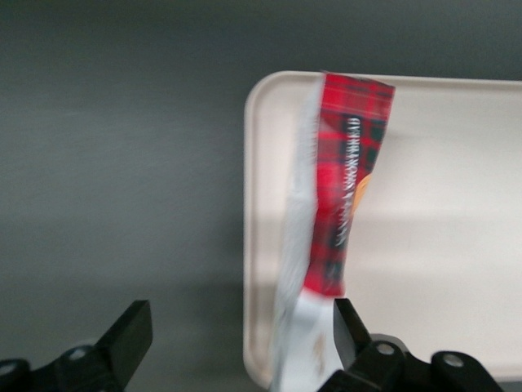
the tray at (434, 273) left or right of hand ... Right.
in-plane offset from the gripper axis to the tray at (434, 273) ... Right: 16.7 cm; down: 3.4 cm.
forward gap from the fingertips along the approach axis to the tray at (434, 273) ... 11.5 cm.
